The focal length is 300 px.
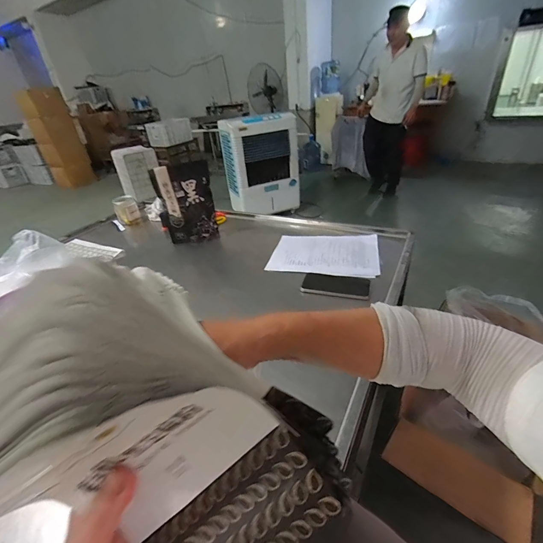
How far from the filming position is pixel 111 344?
0.431 ft

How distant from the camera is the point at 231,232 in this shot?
115.2 centimetres

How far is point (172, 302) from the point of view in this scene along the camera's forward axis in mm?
226

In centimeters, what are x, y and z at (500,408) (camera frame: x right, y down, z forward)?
(19.1, 11.4, 25.0)

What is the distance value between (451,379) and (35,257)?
94.3 centimetres

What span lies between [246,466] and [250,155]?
9.342 feet

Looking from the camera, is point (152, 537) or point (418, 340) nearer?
point (152, 537)

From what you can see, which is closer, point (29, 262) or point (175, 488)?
point (175, 488)

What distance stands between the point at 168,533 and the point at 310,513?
0.327 ft

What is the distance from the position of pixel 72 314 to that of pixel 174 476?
13.9 centimetres

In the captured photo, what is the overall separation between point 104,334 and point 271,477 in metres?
0.142

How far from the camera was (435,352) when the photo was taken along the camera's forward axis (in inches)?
10.70

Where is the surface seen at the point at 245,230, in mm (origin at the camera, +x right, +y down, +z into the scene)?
(-100, -158, 1159)

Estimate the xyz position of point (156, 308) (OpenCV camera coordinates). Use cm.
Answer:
(-7.8, 2.5, 20.3)

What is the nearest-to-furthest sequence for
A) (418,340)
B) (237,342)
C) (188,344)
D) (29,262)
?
1. (188,344)
2. (237,342)
3. (418,340)
4. (29,262)

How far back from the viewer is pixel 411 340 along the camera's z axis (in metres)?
0.265

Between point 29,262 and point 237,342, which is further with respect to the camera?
point 29,262

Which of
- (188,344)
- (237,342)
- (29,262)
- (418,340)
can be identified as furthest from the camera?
(29,262)

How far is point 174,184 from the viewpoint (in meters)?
0.971

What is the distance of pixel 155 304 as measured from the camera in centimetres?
20.7

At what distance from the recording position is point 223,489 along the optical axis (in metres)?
0.198

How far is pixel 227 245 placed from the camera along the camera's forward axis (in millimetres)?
1120

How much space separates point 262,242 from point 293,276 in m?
0.356
